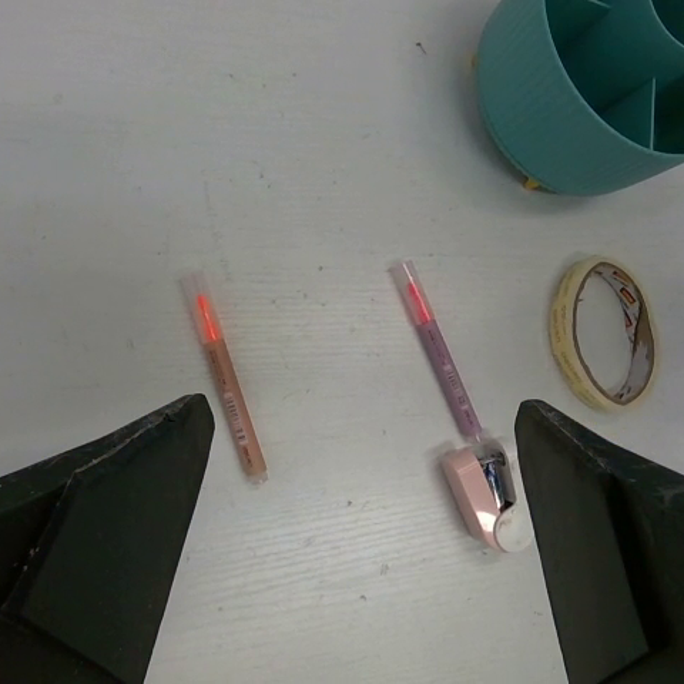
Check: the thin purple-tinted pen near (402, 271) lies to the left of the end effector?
Nope
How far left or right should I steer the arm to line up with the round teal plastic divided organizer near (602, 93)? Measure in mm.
132 right
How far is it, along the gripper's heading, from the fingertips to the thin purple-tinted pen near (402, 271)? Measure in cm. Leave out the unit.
17.0
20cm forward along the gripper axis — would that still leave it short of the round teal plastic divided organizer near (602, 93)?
Yep
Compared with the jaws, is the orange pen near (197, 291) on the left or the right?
left
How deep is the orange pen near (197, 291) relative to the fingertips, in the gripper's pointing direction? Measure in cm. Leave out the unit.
13.5
